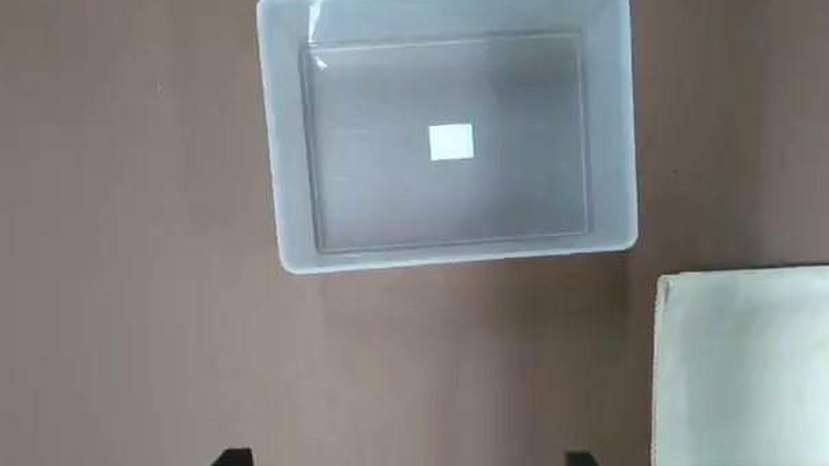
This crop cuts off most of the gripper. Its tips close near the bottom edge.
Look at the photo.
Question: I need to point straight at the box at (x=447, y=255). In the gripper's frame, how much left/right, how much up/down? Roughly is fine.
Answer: Right: 0.01 m / up: 0.04 m.

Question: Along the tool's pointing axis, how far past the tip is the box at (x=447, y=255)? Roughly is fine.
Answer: 0.34 m.

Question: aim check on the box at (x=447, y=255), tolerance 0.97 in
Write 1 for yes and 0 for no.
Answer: 0

